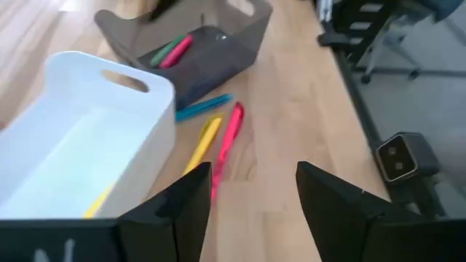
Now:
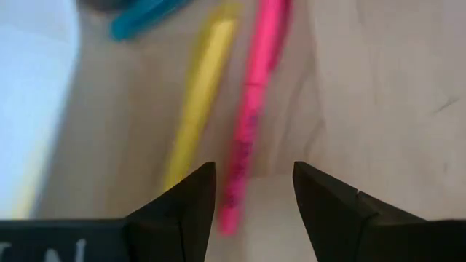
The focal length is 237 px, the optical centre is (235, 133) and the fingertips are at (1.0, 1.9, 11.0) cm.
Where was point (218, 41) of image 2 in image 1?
[215, 124]
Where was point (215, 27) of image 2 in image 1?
[214, 120]
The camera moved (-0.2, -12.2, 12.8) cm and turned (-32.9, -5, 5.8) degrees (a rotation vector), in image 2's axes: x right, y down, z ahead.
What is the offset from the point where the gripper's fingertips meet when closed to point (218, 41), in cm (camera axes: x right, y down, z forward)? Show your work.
In image 1: (215, 124)
Lens distortion: small
Without the rotation = (215, 124) rotated by (32.9, 5, -5.8) degrees = (225, -31)
Parallax in y = -31 − 41 = -72 px
Pixels from centre = -31 − 133 = -164 px
Depth = (focal length × move down − pixels from centre × move ahead) ÷ parallax = (237 × (-12.2) − (-164) × 12.8) ÷ (-72) = (-2891.4 − (-2099.2)) ÷ (-72) = -792.2 ÷ (-72) = 11.0 cm
Right of the camera = (x − centre x) × depth ÷ focal length = (218 − 235) × 11.0 ÷ 237 = -0.8 cm
Down from the camera = (y − centre y) × depth ÷ focal length = (41 − 133) × 11.0 ÷ 237 = -4.3 cm
From the fingertips = (right, down, depth) − fingertips = (-0.8, -4.3, 11.0) − (1.0, 1.9, 11.0) = (-1.8, -6.2, 0.0) cm
Would closing now pinch that exact spot? no
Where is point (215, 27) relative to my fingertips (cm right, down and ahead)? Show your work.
In image 1: (214, 120)
Lens distortion: small
Without the rotation = (214, 120) rotated by (32.9, 5, -5.8) degrees = (223, -37)
Parallax in y = -37 − 27 = -64 px
Pixels from centre = -37 − 133 = -170 px
Depth = (focal length × move down − pixels from centre × move ahead) ÷ parallax = (237 × (-12.2) − (-170) × 12.8) ÷ (-64) = (-2891.4 − (-2176)) ÷ (-64) = -715.4 ÷ (-64) = 11.2 cm
Right of the camera = (x − centre x) × depth ÷ focal length = (215 − 235) × 11.2 ÷ 237 = -0.9 cm
Down from the camera = (y − centre y) × depth ÷ focal length = (27 − 133) × 11.2 ÷ 237 = -5.0 cm
From the fingertips = (right, down, depth) − fingertips = (-0.9, -5.0, 11.2) − (1.0, 1.9, 11.0) = (-1.9, -6.9, 0.2) cm
Would closing now pinch that exact spot? no
